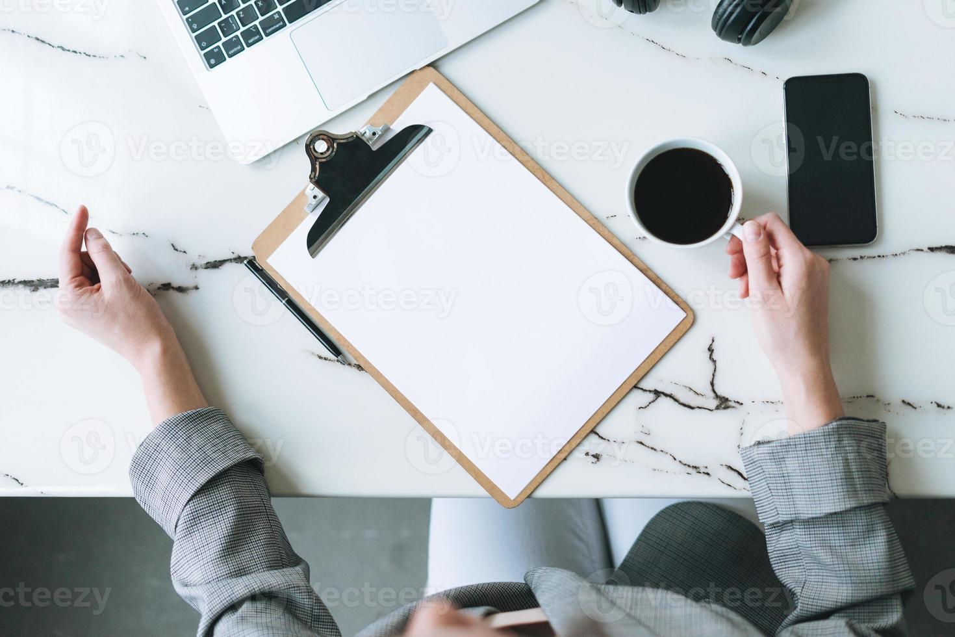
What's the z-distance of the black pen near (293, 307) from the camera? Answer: 0.726 metres.
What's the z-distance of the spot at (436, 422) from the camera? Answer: 0.710 metres.
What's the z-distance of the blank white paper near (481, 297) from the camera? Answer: 0.716 metres.
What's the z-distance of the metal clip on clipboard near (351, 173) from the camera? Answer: 0.726 metres.
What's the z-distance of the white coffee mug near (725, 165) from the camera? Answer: 0.670 metres.
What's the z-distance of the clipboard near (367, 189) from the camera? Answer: 0.726 metres.
